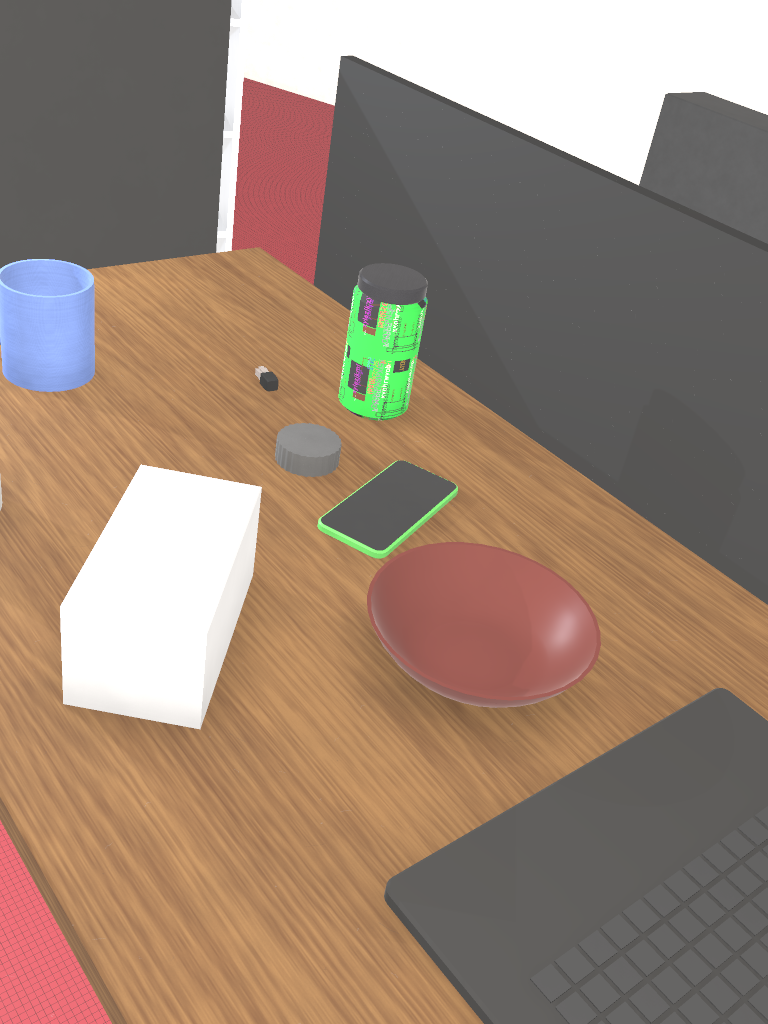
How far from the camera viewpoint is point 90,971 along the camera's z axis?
55.8 cm

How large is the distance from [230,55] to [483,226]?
4.875 ft

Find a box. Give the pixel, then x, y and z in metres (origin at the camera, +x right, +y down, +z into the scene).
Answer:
(160, 597), at (-0.141, 0.054, 0.658)

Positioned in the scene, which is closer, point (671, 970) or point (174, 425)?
point (671, 970)

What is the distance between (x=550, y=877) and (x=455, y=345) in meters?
0.789

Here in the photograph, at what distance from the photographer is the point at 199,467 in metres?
0.937

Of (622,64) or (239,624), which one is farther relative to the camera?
(622,64)

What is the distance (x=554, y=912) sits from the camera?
1.966 feet

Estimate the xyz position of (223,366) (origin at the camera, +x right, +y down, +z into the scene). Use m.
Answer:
(-0.169, -0.153, 1.098)

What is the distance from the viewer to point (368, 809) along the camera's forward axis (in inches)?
25.76

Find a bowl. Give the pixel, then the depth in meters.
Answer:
(483, 624), 0.812 meters

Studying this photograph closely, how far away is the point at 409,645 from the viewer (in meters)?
0.776

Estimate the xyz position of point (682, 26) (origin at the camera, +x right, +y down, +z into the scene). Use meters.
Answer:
(1.087, -1.767, 3.801)

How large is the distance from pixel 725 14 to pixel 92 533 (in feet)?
12.087

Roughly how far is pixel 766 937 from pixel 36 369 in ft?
2.533

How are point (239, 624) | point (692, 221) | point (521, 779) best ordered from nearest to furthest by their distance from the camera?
point (521, 779), point (239, 624), point (692, 221)

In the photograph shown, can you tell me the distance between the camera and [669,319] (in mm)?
1028

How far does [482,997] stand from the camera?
55.0 cm

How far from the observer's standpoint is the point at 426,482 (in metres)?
0.958
